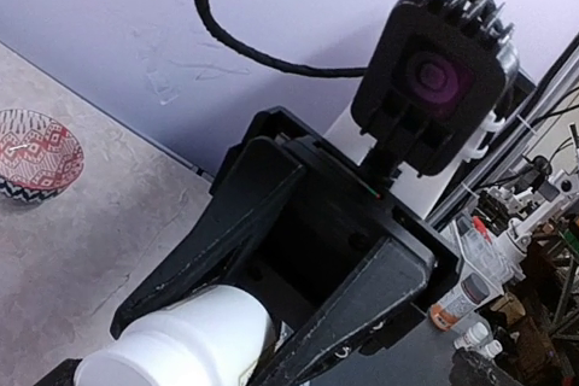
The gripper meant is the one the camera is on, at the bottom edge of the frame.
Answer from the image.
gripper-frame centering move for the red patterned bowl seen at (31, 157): left 26.0 centimetres, then down 8.5 centimetres
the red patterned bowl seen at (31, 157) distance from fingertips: 42.8 centimetres
